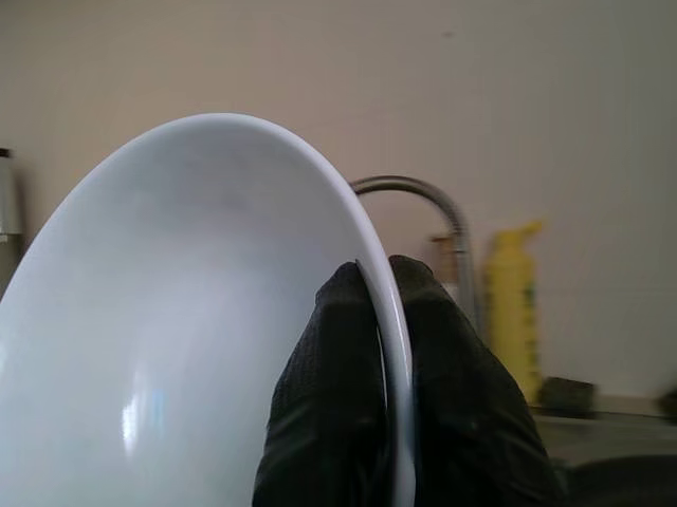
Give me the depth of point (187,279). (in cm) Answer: 14.7 cm
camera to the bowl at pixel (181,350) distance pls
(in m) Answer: 0.147 m
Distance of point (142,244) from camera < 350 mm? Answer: Yes
